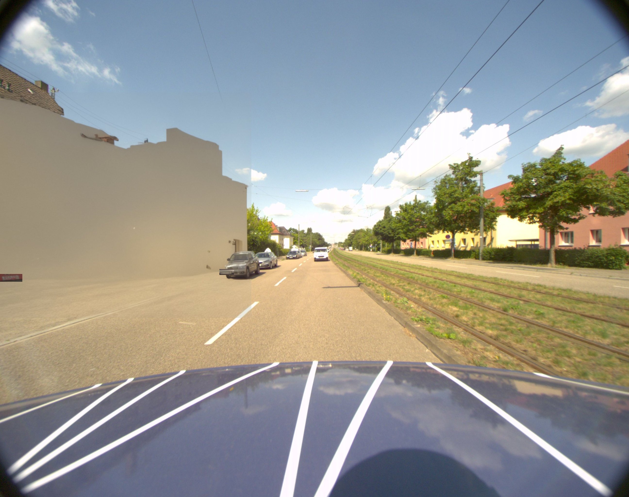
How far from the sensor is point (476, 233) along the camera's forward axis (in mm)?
28690

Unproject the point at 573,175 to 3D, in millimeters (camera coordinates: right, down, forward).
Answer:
(18583, -5415, 15924)

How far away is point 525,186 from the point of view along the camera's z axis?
693 inches

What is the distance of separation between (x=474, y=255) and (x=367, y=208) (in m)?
16.1

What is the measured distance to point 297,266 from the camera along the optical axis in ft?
70.8

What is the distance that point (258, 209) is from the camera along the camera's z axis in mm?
36056

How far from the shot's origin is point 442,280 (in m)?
11.1

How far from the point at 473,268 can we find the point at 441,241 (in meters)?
27.4

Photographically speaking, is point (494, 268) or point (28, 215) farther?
point (494, 268)

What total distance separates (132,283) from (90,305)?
179 inches

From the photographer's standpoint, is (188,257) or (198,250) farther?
(198,250)

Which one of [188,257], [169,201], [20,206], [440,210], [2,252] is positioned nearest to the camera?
[2,252]

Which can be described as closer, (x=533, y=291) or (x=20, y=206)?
(x=533, y=291)

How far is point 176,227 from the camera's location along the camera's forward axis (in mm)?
20369

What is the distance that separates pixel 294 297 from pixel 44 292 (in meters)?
10.2

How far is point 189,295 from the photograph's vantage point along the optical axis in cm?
883

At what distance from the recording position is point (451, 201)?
2768 centimetres

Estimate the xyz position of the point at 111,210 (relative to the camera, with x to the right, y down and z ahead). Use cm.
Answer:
(-1291, -258, 1393)

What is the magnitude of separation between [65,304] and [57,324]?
8.20ft

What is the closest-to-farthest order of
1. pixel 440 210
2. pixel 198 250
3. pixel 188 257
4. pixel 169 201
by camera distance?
pixel 169 201 → pixel 188 257 → pixel 198 250 → pixel 440 210

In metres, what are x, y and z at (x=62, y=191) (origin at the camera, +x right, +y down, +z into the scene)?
(-12.94, -3.06, 11.31)

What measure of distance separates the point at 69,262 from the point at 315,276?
1305 centimetres

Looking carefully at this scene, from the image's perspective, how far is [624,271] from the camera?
14.9m
